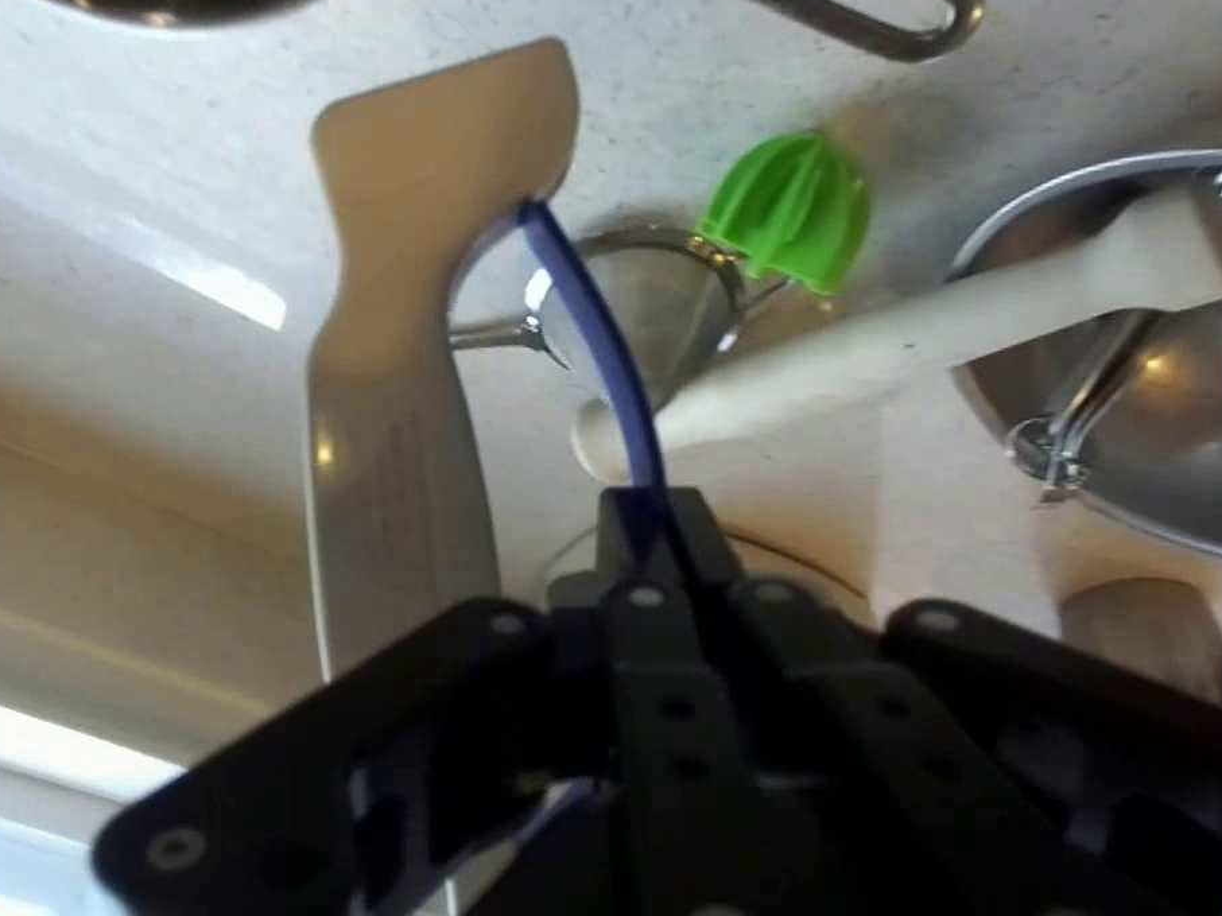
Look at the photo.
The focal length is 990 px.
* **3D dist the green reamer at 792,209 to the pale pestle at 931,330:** 73 millimetres.
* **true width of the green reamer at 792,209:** 57 millimetres.
